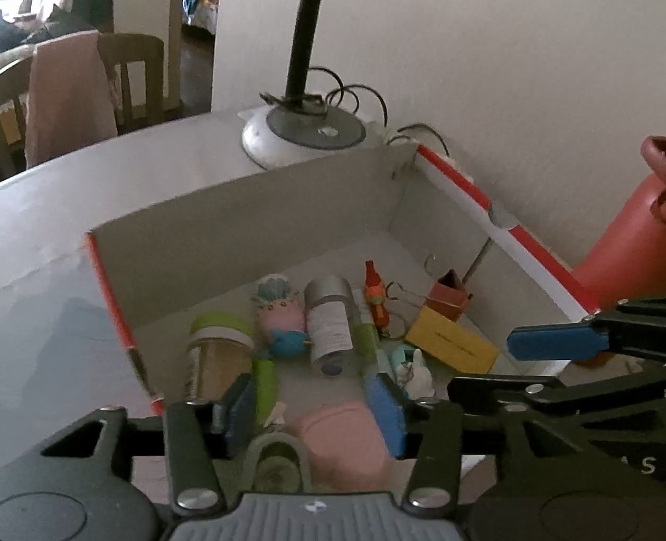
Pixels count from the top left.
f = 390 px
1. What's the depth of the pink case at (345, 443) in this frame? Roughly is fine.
0.23 metres
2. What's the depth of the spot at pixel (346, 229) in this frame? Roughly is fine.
0.35 metres
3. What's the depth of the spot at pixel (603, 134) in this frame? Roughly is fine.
0.39 metres
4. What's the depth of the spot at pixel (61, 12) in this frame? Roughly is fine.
1.09 metres
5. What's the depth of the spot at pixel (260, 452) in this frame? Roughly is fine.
0.20 metres
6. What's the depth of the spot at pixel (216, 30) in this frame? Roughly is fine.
0.85 metres
